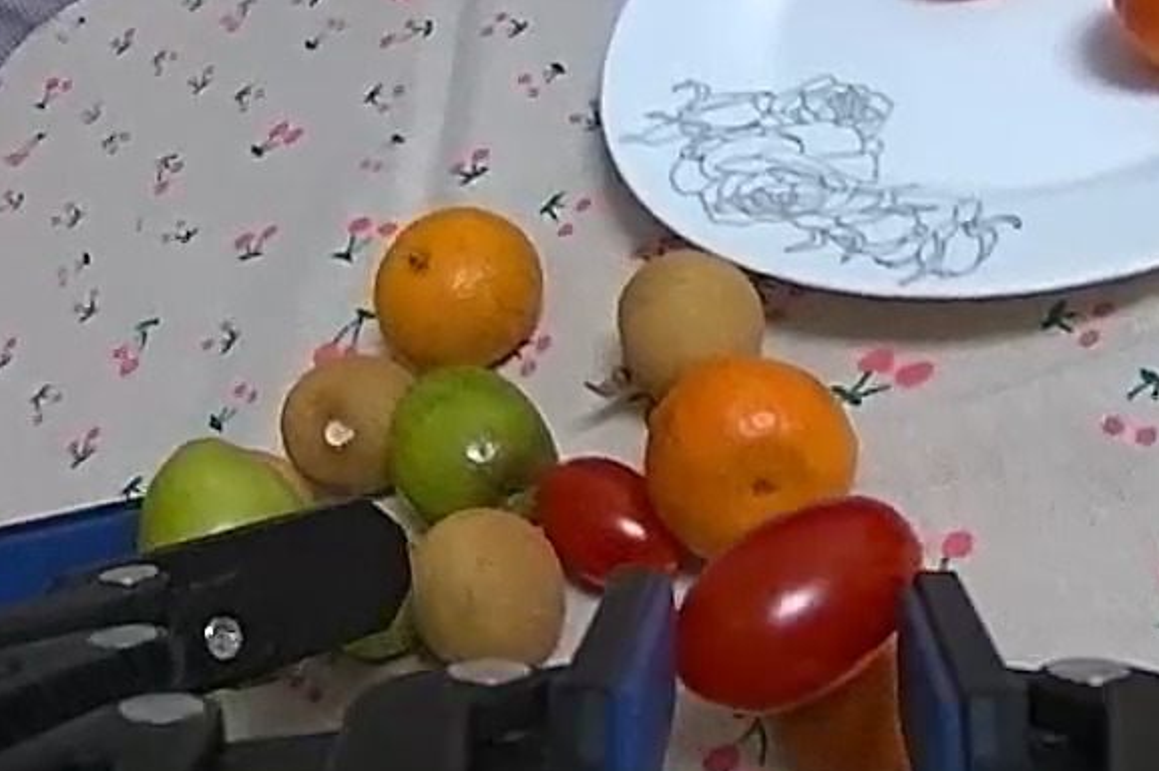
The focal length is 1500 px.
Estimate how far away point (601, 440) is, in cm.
27.3
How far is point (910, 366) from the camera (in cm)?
26.0
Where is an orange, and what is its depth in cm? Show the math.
Location: (748, 440)
Edges: (648, 487), (836, 399)
Apparent span = sqrt((836 - 648)^2 + (487 - 399)^2) = 208 px
Physical span: about 3.2 cm
Distance from the camera = focal length * physical span / apparent span = 1500 * 3.2 / 208 = 23.1 cm
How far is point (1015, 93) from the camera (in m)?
0.297
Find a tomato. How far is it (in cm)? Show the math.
Location: (780, 621)
Edges: (739, 541), (854, 667)
Apparent span = sqrt((854 - 739)^2 + (667 - 541)^2) = 171 px
Physical span: about 1.7 cm
Distance from the camera = focal length * physical span / apparent span = 1500 * 1.7 / 171 = 14.9 cm
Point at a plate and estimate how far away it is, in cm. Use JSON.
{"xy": [836, 123], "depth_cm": 31.0}
